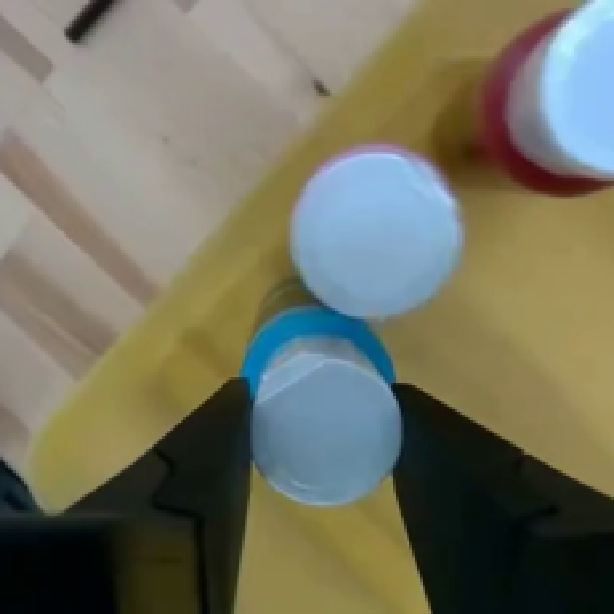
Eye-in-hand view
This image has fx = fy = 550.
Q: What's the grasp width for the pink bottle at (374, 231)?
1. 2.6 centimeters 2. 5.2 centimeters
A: 1
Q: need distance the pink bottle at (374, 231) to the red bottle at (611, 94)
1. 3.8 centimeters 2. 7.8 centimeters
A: 1
